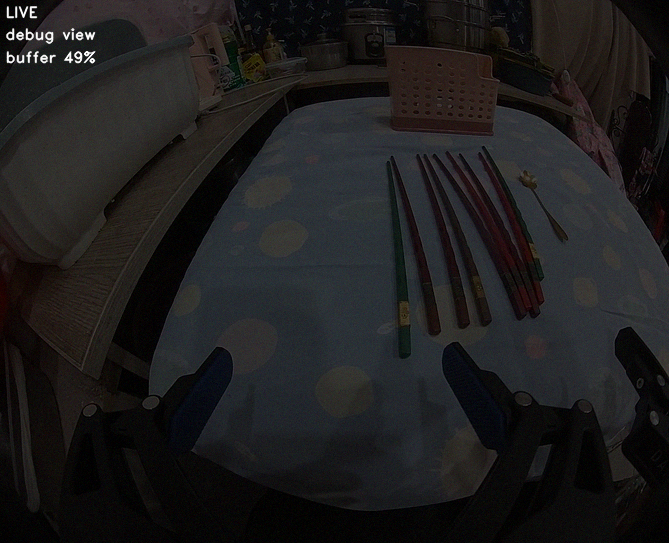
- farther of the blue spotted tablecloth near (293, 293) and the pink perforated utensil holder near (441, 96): The pink perforated utensil holder.
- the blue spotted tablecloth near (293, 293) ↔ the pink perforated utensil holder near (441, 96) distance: 36.6 cm.
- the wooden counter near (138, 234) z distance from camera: 17.9 cm.
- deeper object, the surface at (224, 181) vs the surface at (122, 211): The surface at (224, 181).
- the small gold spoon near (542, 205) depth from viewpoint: 22.4 cm.
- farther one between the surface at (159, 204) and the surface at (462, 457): The surface at (159, 204).
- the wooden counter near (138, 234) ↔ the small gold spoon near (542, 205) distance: 42.7 cm.
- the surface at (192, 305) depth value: 20.5 cm.
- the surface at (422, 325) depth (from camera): 16.9 cm.
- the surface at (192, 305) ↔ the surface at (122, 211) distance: 15.8 cm.
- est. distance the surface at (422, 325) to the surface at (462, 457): 9.5 cm.
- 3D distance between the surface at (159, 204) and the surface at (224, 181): 37.3 cm.
